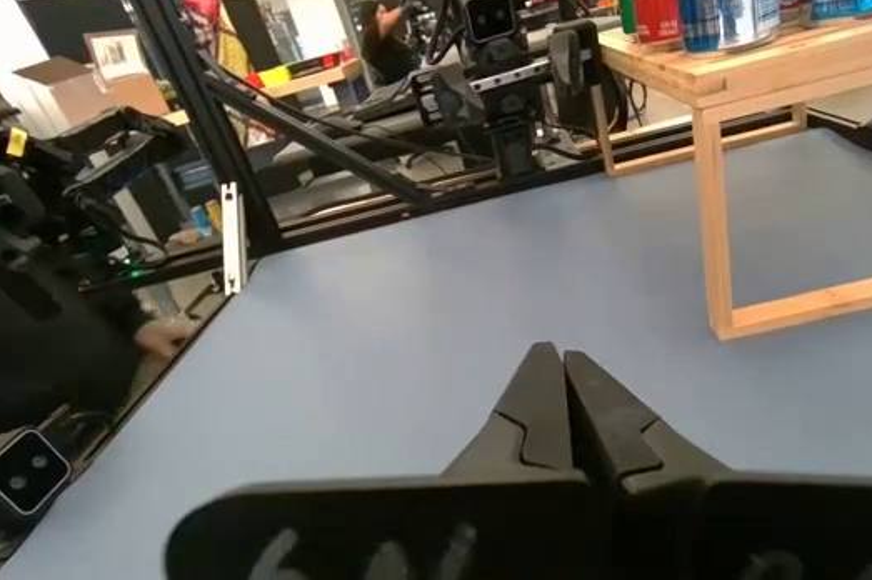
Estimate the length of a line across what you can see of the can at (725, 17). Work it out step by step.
True span ≈ 5.2 cm
Edge pixels: (682, 17), (779, 17)
Span in the image = 779 - 682 = 97 px
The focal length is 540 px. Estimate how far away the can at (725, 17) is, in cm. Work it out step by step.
Depth = focal length · true span / span in the image = 540 · 5.2 / 97 = 28.9 cm
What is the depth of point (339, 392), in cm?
39.9
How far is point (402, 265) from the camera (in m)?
0.58
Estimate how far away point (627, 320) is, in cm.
39.6
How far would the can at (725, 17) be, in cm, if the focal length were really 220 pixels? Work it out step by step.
Depth = focal length · true span / span in the image = 220 · 5.2 / 97 = 11.8 cm
